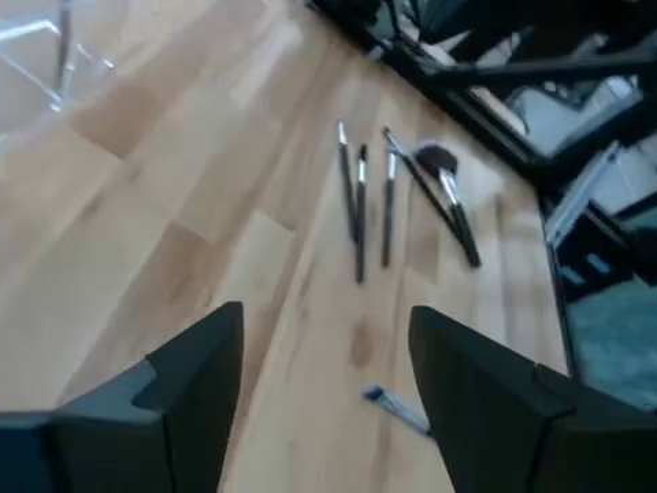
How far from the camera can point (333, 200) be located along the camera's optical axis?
370 mm

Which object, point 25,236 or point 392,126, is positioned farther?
point 392,126

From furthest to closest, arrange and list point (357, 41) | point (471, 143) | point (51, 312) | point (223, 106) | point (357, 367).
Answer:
point (471, 143)
point (357, 41)
point (223, 106)
point (357, 367)
point (51, 312)

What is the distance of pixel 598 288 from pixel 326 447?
67.5cm

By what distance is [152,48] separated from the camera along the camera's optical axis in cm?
32.9

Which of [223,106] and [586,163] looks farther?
[586,163]

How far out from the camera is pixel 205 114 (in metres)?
0.329

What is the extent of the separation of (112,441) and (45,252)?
0.210 metres

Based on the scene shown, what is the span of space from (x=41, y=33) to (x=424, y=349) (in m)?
0.315

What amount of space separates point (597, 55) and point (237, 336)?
1.948ft

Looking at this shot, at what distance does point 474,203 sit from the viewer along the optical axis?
1.717 feet

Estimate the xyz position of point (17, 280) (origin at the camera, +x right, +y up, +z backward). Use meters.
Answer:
(-0.146, -0.016, -0.197)

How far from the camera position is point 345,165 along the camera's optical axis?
40.7 cm

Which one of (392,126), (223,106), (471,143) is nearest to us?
(223,106)

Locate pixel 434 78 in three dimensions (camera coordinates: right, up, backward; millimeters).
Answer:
(134, 213, -576)

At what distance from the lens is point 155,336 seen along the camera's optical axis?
0.737ft

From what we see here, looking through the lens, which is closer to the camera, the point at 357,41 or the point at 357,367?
the point at 357,367

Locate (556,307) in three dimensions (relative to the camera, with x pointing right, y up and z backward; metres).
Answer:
(0.255, -0.069, -0.514)

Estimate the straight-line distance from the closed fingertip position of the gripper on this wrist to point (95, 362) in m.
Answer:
0.149

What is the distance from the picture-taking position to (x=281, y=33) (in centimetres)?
45.3

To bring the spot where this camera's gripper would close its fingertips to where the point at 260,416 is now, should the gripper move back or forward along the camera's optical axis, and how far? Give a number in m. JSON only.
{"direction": "forward", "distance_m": 0.129}

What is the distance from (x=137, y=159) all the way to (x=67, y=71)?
2.89 inches

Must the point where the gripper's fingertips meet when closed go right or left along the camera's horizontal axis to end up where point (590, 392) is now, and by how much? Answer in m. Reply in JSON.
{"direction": "right", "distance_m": 0.038}

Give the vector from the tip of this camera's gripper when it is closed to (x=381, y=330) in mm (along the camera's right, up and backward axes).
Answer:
(36, -42, -220)

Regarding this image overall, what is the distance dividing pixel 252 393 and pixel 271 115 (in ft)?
0.771

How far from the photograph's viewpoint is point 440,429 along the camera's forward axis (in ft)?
0.303

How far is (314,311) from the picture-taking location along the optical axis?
29.9 cm
